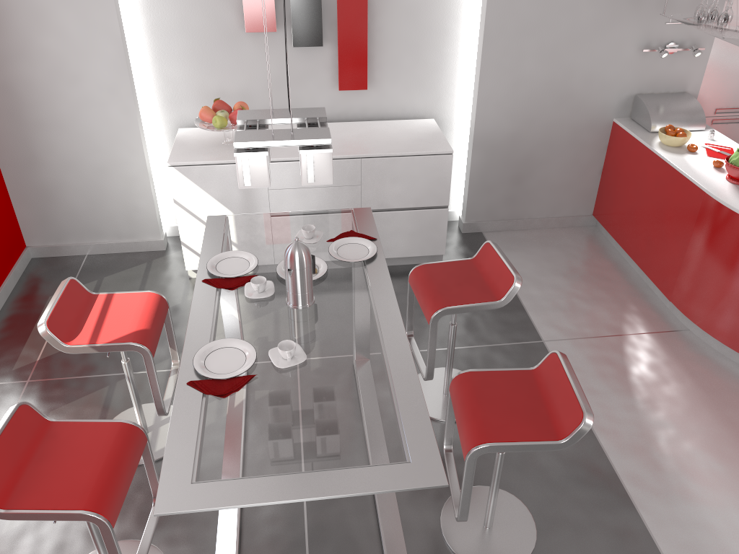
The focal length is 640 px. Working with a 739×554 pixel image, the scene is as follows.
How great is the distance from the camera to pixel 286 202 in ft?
13.7

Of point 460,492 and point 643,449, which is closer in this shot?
point 460,492

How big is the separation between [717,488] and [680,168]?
1.91 meters

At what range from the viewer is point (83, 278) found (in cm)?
444

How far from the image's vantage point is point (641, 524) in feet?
9.27

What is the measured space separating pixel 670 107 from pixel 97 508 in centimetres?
427

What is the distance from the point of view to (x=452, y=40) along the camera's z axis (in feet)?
14.5

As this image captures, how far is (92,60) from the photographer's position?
3997mm

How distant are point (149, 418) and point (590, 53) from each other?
12.0ft

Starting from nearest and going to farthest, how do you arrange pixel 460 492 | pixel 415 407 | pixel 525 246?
pixel 415 407 → pixel 460 492 → pixel 525 246

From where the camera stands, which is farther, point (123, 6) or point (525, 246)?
point (525, 246)

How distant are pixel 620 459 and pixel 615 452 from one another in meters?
0.05

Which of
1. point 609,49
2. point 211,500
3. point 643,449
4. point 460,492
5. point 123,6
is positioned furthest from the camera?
point 609,49

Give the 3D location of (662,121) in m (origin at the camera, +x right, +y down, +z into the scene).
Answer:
(2.01, -1.07, 4.40)

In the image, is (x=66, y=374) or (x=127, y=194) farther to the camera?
(x=127, y=194)

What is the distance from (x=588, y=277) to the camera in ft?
14.7

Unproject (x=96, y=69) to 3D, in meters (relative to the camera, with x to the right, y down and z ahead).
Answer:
(-1.72, -1.31, 4.03)

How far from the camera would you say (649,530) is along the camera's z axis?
280cm

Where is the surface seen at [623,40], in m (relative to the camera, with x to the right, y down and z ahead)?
(1.73, -1.61, 4.35)

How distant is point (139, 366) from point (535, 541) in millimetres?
2320

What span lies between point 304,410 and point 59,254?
342cm

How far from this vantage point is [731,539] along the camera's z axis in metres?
2.77

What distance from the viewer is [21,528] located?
9.16 feet
